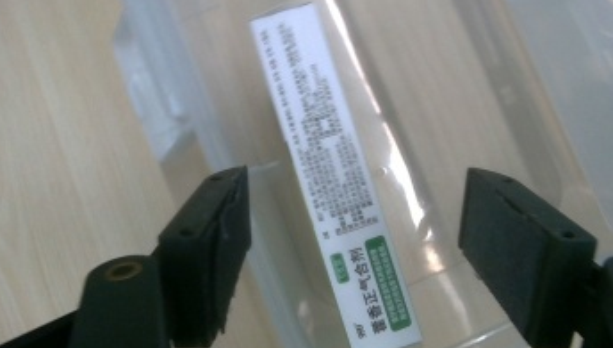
How far from the camera would you say the spot at column 253, row 118 is? Reply in plain English.

Its depth is about 25.1 centimeters.

At which pixel can you see the carton, and how far away, in cm? If it isn't there, say "unknown".

column 335, row 186, 15.1 centimeters

